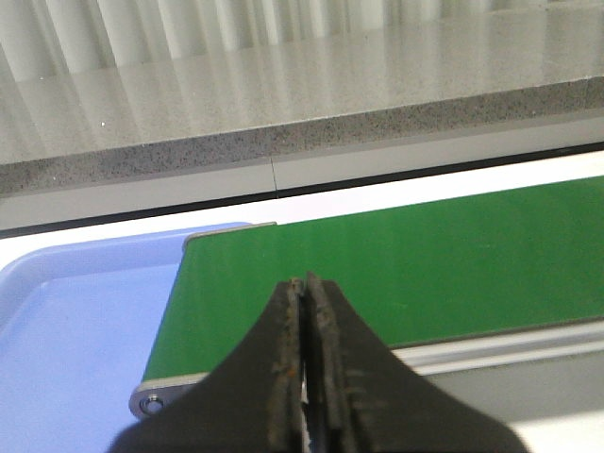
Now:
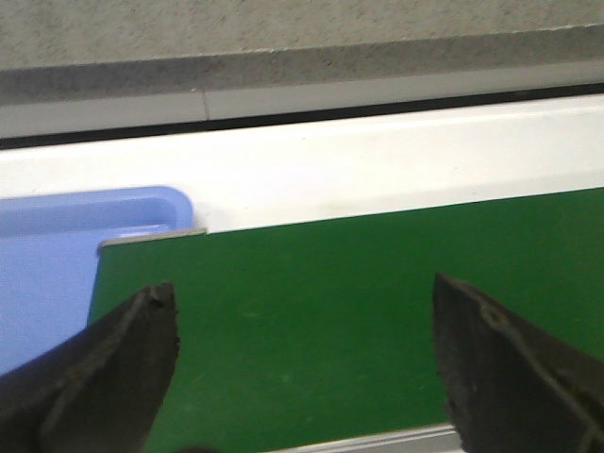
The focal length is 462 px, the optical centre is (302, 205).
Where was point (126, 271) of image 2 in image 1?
[206, 252]
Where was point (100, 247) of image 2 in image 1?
[186, 241]
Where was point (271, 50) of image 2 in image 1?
[327, 116]
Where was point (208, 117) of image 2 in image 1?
[276, 186]
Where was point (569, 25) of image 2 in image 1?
[587, 76]
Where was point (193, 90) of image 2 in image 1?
[264, 157]
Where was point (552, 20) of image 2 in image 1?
[570, 74]
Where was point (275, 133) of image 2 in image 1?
[334, 192]
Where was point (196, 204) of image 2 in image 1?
hidden
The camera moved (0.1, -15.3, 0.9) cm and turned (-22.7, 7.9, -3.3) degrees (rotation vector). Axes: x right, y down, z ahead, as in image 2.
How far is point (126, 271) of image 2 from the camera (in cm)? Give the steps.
Same point in image 1: (206, 252)
Lens distortion: small
Without the rotation = (206, 252) rotated by (22.7, -7.9, 3.3) degrees = (133, 54)
Shift in y = 54 − 271 = -217 px
Pixels from centre = 54 − 205 = -151 px
Depth = (focal length × move down − pixels from centre × move ahead) / shift = (462 × (-15.3) − (-151) × 0.9) / (-217) = (-7068.6 − (-135.9)) / (-217) = -6932.7 / (-217) = 31.9 cm
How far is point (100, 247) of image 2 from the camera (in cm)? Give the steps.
Same point in image 1: (186, 241)
Lens distortion: small
Without the rotation = (186, 241) rotated by (22.7, -7.9, 3.3) degrees = (110, 40)
Shift in y = 40 − 247 = -207 px
Pixels from centre = 40 − 205 = -165 px
Depth = (focal length × move down − pixels from centre × move ahead) / shift = (462 × (-15.3) − (-165) × 0.9) / (-207) = (-7068.6 − (-148.5)) / (-207) = -6920.1 / (-207) = 33.4 cm
